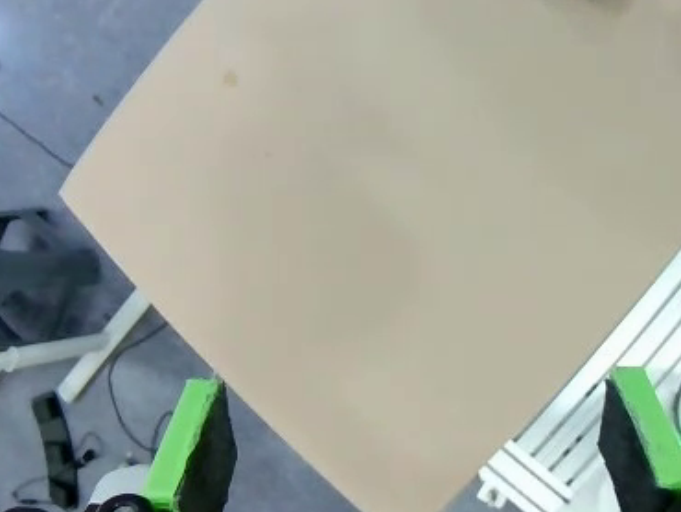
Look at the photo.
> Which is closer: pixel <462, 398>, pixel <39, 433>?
pixel <462, 398>
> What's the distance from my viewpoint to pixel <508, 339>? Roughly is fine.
66 centimeters
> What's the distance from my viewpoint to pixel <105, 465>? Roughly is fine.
185 centimeters
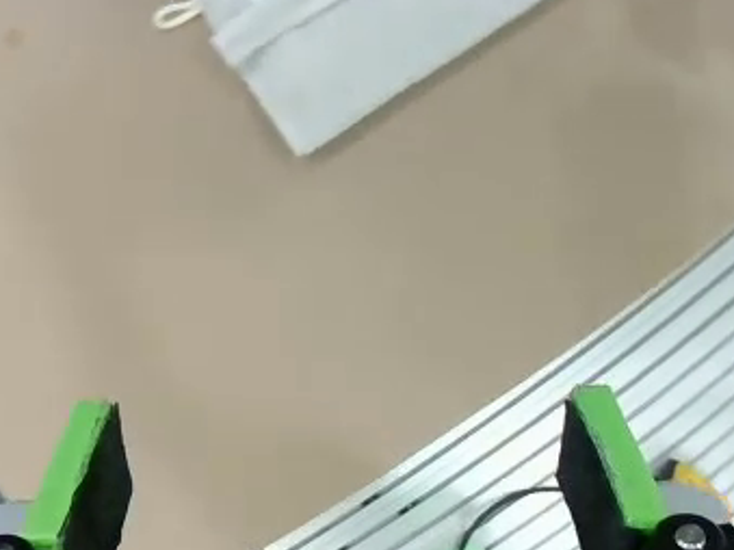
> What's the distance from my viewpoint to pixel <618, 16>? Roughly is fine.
62 centimeters
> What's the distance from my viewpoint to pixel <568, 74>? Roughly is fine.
62 centimeters
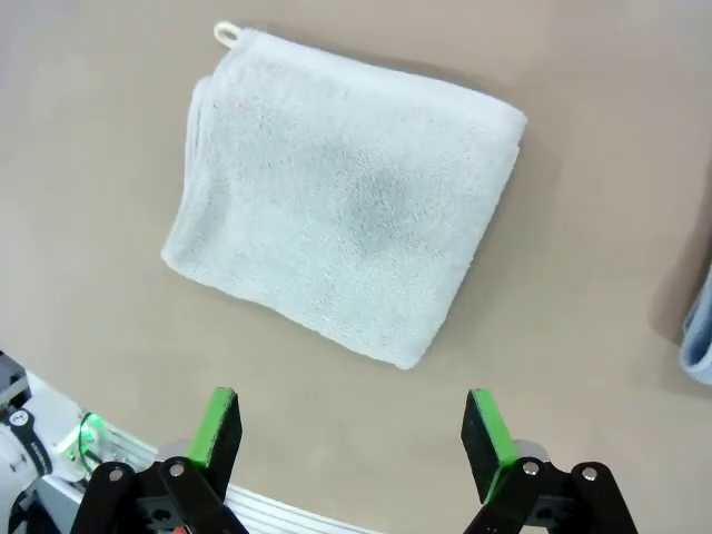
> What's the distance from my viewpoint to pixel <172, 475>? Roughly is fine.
9 centimeters
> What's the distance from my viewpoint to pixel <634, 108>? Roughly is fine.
19 centimeters
